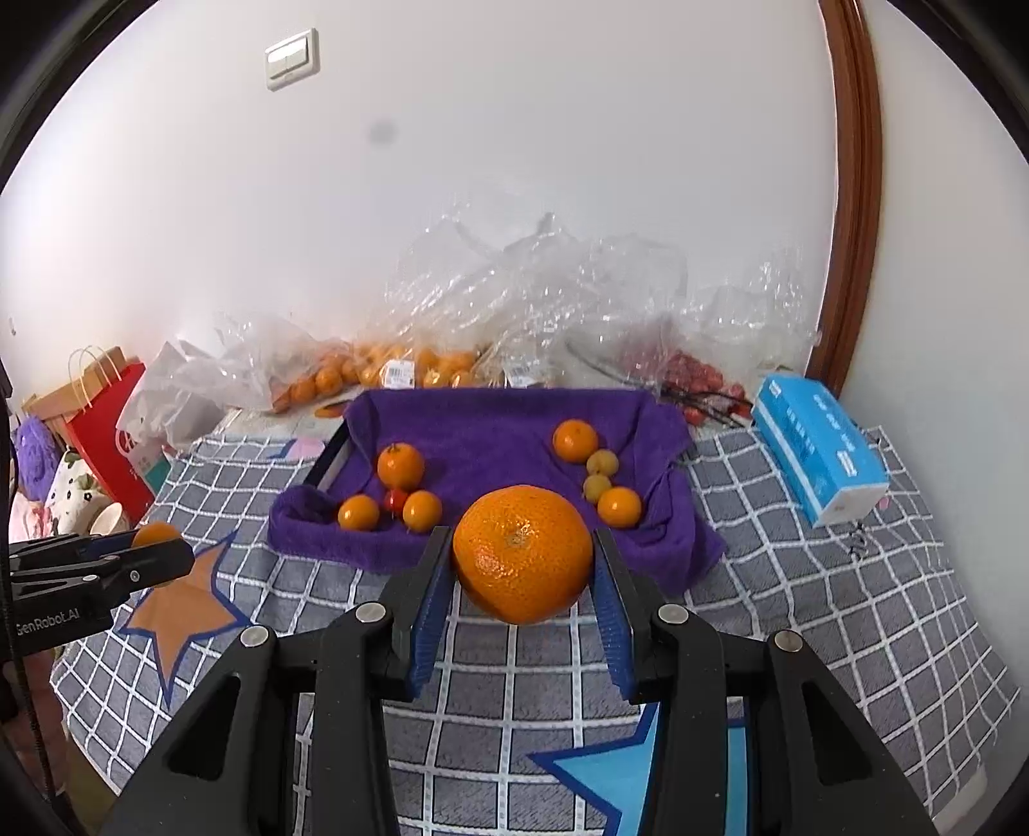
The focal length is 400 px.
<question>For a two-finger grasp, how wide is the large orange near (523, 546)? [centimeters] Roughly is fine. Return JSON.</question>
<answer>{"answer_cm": 4}</answer>
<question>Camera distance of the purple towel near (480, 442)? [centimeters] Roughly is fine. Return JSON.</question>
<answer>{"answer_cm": 40}</answer>
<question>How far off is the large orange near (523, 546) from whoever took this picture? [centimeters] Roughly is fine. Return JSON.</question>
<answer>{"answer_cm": 10}</answer>
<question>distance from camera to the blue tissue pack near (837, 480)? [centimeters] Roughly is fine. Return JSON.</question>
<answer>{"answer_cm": 25}</answer>
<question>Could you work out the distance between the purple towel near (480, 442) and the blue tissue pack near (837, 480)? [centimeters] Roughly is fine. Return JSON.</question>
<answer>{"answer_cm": 34}</answer>
